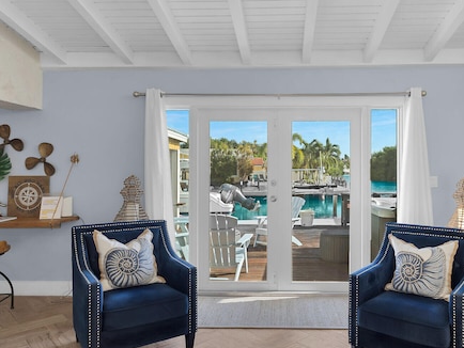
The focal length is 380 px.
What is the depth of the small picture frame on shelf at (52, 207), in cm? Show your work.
Edges: (39, 207), (62, 207)
Physical span: about 21.5 cm
Span in the image = 62 - 39 = 23 px
Distance = focal length * physical span / span in the image = 380 * 21.5 / 23 = 355.2 cm
